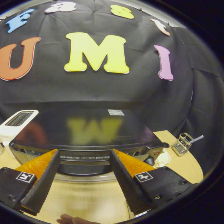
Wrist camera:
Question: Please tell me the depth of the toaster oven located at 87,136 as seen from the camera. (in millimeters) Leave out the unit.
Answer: 192

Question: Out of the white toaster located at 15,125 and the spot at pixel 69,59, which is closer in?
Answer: white toaster located at 15,125

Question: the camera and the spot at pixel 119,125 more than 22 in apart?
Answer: No

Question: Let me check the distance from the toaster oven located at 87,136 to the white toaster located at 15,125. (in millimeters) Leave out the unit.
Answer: 264

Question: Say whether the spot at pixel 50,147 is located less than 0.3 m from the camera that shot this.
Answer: Yes

